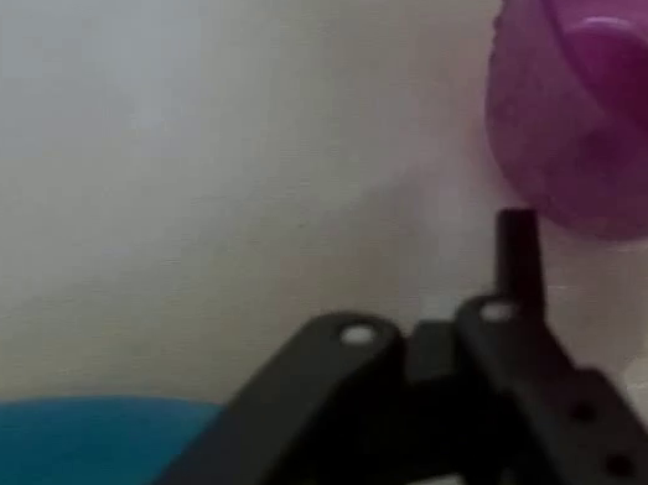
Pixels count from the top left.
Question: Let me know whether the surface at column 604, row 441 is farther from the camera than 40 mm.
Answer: Yes.

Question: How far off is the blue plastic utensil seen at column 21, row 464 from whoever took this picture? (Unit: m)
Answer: 0.184 m.

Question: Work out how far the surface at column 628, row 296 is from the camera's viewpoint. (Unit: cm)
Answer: 19.8 cm.

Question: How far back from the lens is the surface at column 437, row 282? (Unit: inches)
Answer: 7.7 in.

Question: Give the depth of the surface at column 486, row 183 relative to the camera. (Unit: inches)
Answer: 7.9 in.

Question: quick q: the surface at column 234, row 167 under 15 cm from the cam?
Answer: No.

